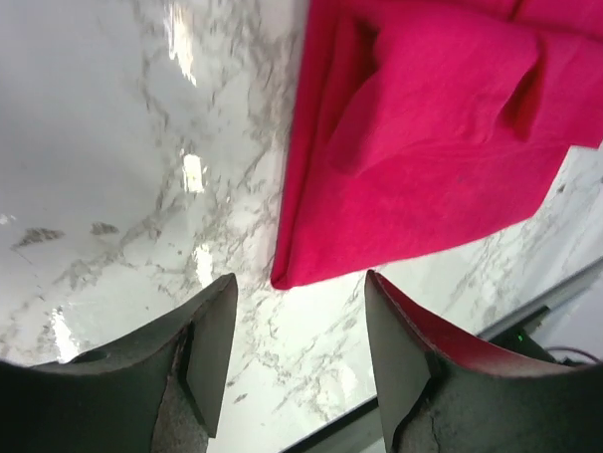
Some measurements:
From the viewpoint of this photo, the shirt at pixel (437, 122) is 168 mm away.
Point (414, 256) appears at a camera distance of 234 mm.
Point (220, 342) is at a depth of 119 mm.
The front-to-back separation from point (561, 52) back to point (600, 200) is 265 mm.
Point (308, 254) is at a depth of 187 mm.
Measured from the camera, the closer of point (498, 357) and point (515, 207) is point (498, 357).
